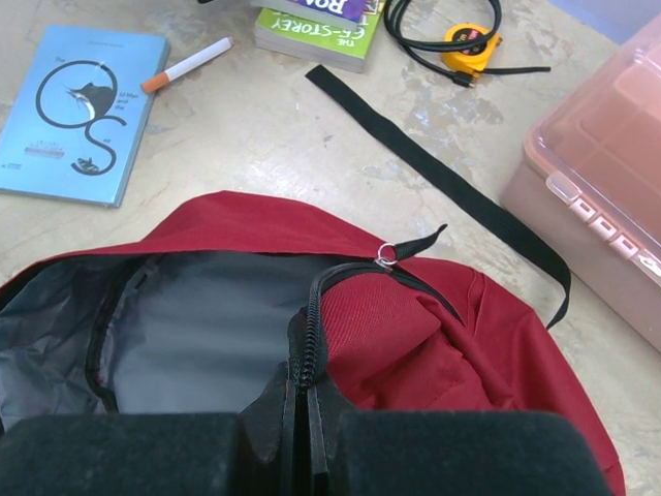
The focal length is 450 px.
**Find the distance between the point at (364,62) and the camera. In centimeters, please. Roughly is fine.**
51

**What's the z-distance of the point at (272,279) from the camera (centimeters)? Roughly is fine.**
38

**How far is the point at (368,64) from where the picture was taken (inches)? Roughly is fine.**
21

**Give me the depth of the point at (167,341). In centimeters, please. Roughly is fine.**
38

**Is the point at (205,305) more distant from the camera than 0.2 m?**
Yes.

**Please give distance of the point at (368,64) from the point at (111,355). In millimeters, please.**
412

